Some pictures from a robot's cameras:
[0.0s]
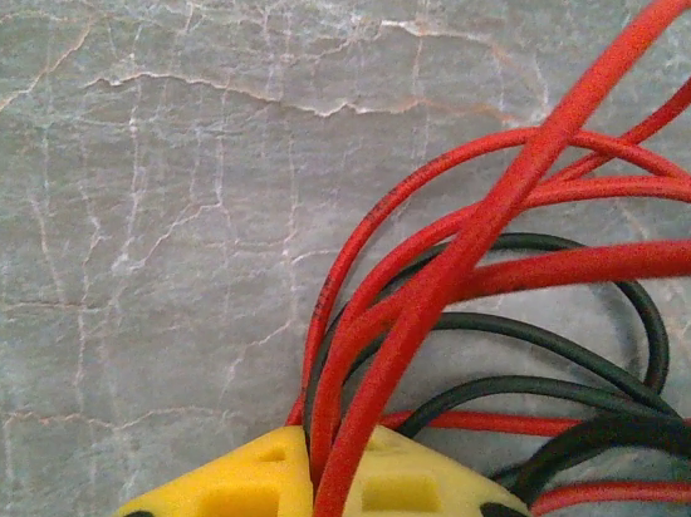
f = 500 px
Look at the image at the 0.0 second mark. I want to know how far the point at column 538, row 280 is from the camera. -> 0.049 m
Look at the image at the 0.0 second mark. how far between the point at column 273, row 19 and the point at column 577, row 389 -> 0.101 m
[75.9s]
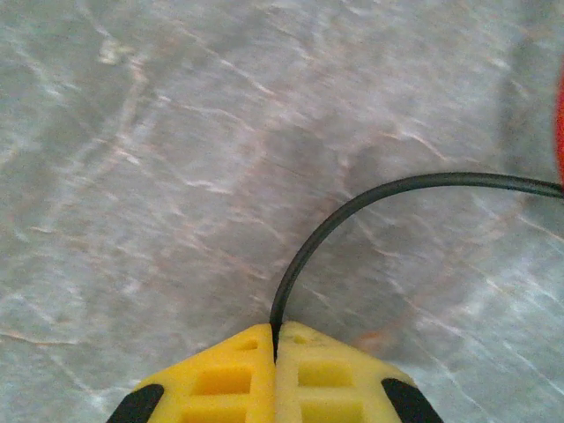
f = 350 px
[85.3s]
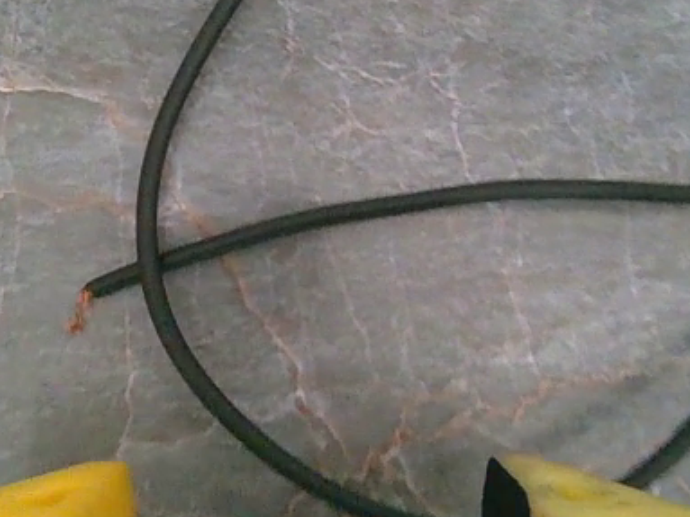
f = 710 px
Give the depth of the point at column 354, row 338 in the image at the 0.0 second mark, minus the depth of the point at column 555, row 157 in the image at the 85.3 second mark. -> -0.057 m
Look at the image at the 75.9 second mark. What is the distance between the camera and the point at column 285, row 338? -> 0.080 m
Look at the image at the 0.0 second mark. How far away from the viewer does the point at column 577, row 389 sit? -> 0.092 m
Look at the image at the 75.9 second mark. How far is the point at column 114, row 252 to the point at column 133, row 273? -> 0.008 m
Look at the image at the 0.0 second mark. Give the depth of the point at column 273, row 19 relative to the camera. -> 0.113 m
